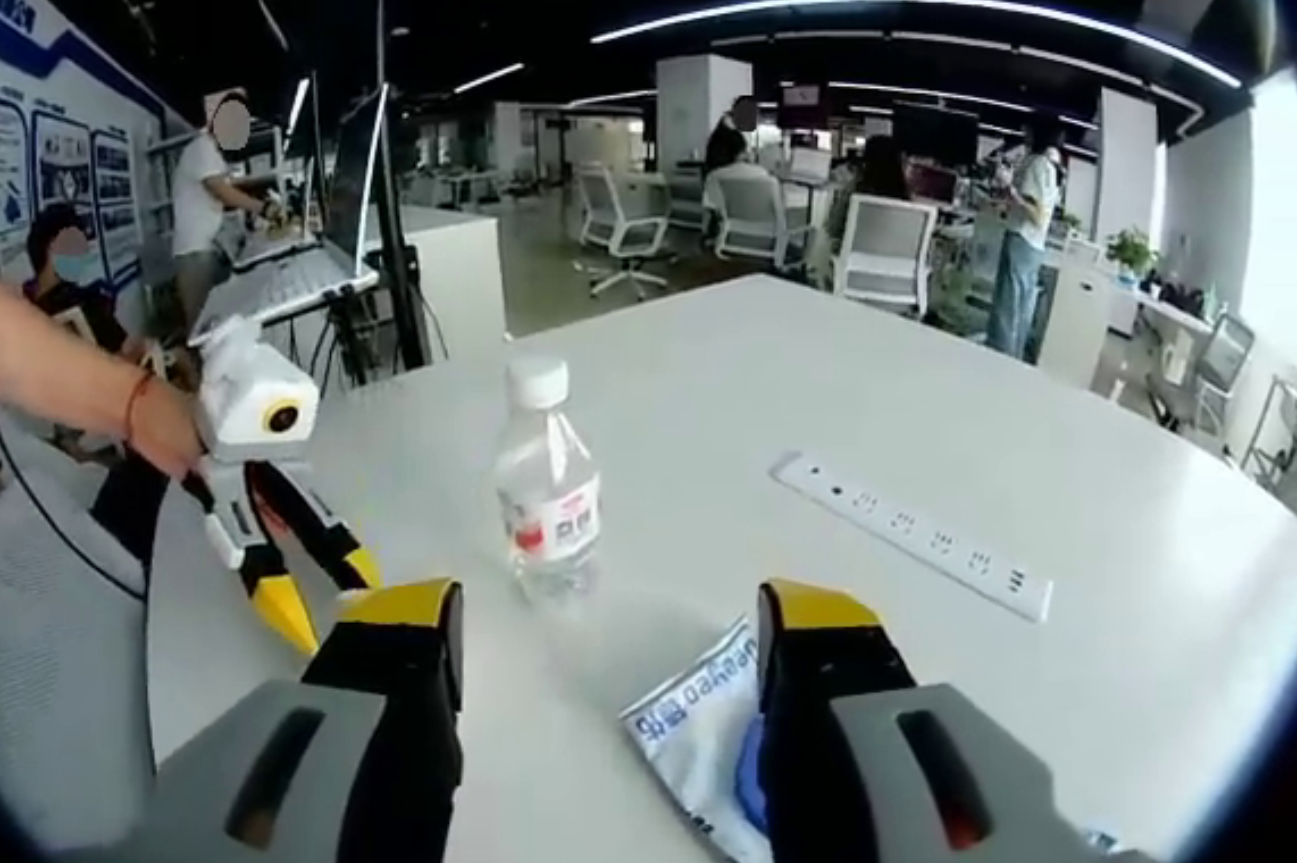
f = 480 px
Which direction should the white power strip be nudged, left or right, to bring it sideways toward the bottle seen at (546, 478) in the picture? left
If you subtract the horizontal image position of the white power strip from that of the bottle seen at (546, 478), measured from the left edge, is the result positive? no
